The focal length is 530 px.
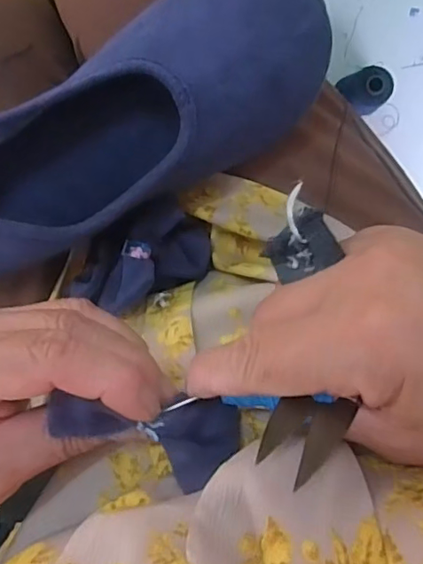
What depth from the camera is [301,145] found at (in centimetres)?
31.5

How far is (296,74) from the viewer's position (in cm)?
26.9

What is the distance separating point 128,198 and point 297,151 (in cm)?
10.8

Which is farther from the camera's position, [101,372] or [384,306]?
[101,372]

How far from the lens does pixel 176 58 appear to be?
0.261 metres

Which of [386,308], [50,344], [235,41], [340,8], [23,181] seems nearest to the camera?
[386,308]

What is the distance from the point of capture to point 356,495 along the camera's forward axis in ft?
0.561

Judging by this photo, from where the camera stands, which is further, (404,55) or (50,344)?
(404,55)

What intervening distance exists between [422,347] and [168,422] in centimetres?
9.7

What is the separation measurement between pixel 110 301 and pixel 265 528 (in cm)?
17.3

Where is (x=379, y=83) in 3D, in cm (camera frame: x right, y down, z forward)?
(21.0, -25.0, 65.4)

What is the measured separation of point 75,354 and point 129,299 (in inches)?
4.41

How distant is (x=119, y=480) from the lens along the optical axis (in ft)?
0.768

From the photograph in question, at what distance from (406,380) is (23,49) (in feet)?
0.999

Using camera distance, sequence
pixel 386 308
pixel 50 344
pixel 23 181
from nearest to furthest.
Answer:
pixel 386 308
pixel 50 344
pixel 23 181

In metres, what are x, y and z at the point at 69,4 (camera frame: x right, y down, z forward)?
(-0.094, -0.183, 0.335)

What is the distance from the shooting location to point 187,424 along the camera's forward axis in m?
0.205

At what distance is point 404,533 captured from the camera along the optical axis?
0.162 metres

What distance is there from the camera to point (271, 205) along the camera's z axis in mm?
316

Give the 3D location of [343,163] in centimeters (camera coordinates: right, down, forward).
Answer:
(7.8, -7.1, 31.3)

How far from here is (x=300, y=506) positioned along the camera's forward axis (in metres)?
0.166

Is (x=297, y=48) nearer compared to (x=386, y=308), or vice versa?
(x=386, y=308)

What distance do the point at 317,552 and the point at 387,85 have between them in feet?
2.054
